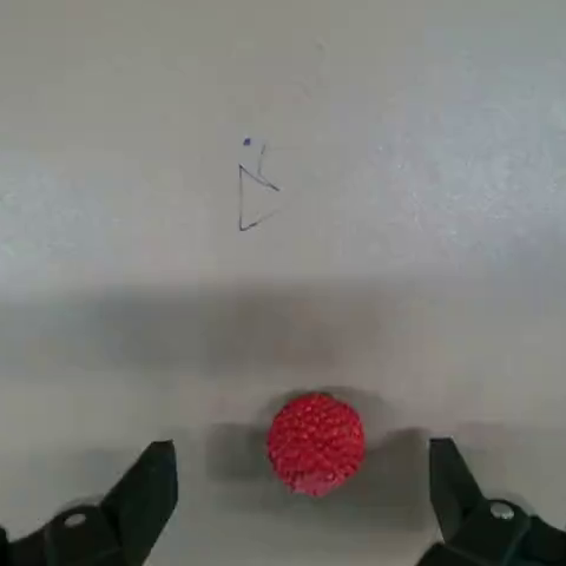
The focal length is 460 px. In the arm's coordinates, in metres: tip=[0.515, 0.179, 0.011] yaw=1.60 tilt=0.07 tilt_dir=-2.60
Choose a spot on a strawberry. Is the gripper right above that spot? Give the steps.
Strawberry: at (316, 442)
Going straight down, the gripper lands at: (306, 444)
Gap right in the image ≈ 0.004 m
Gap up in the image ≈ 0.007 m
Image right, in the arm's axes = (cos(yaw), sin(yaw)) = (cos(1.60), sin(1.60)) = (-0.029, 1.000)
Image up, in the arm's axes = (-sin(yaw), cos(yaw)) = (-1.000, -0.029)
Move = gap right · image right + gap up · image up = 0.004 · (-0.029, 1.000) + 0.007 · (-1.000, -0.029) = (-0.007, 0.004) m
New position = tip + move = (0.515, 0.179) + (-0.007, 0.004) = (0.508, 0.183) m
Distance to move = √((-0.007)² + 0.004²) = 0.008 m
Lined up (within 0.02 m)? 0.008 < 0.02, so yes
